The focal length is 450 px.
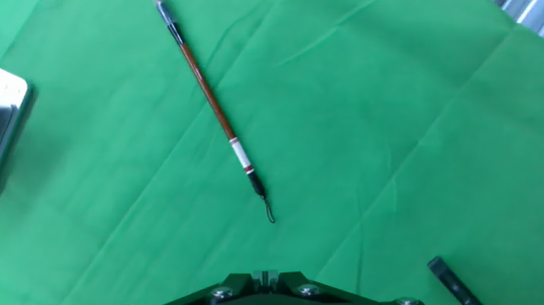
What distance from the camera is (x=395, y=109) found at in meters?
0.408

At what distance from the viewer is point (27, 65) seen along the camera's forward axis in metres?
0.425

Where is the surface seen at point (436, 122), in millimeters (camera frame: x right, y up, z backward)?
(148, 27, -407)

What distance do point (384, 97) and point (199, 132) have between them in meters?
0.173

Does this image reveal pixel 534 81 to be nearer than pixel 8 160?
Yes

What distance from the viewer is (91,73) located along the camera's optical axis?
0.422 meters

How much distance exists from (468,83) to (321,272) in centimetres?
21.7

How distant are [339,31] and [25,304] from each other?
400 millimetres

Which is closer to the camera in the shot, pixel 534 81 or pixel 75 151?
pixel 534 81

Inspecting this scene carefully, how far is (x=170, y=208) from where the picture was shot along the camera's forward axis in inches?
16.86

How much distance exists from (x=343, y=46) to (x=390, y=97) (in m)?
0.062

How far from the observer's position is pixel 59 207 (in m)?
0.434

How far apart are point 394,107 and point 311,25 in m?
0.105

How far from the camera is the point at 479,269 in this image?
41.5 centimetres

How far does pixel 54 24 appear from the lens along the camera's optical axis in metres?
0.421

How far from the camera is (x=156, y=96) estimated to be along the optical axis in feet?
1.380

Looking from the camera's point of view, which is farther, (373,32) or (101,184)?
(101,184)

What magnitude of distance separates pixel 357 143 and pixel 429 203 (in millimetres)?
86

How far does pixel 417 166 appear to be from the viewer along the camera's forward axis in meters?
0.411

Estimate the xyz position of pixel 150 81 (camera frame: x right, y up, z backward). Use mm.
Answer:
(-113, 66, -420)

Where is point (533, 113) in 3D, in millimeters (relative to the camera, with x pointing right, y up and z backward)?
(230, 35, -398)
